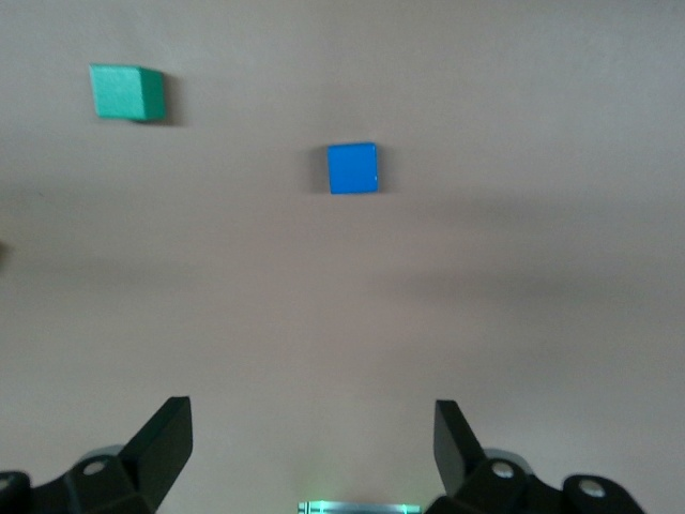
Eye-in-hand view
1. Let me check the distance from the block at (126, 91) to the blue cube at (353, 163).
234 millimetres
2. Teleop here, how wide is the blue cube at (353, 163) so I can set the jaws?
51 millimetres
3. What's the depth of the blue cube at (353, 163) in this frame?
425 millimetres
